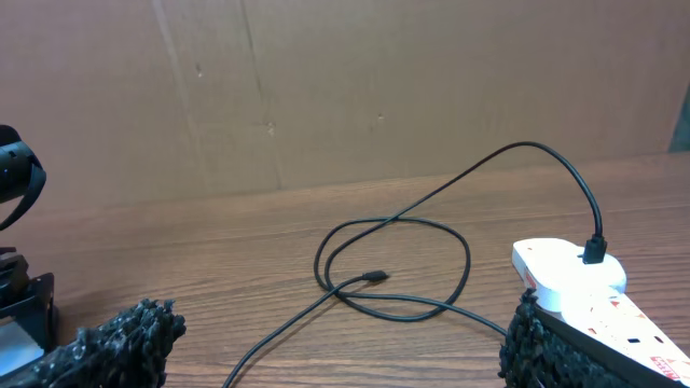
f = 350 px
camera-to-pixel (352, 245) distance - 18.0 inches.
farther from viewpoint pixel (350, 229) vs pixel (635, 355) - Pixel (350, 229).
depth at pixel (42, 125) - 25.4 inches.
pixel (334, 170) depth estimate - 25.0 inches.
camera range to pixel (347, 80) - 22.4 inches.
